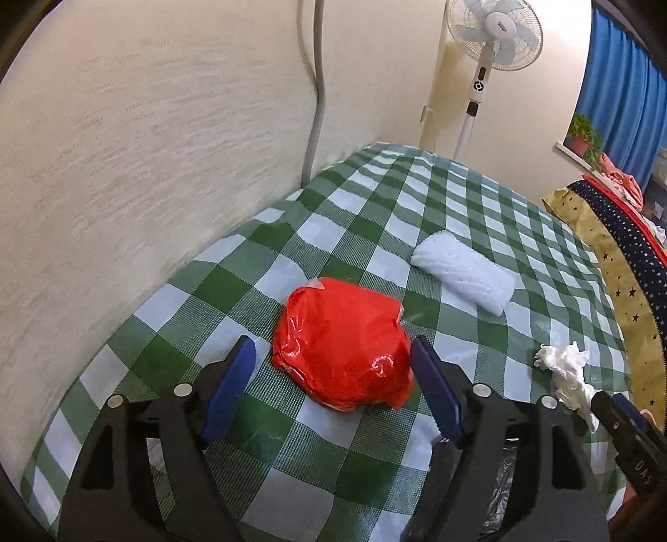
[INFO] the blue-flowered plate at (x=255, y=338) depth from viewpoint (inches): Not in view
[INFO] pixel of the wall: (x=146, y=125)
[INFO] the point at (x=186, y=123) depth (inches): 4.4
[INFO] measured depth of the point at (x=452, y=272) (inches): 7.4
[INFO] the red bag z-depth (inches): 4.6
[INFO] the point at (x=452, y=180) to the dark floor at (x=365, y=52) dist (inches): No dark floor in this image
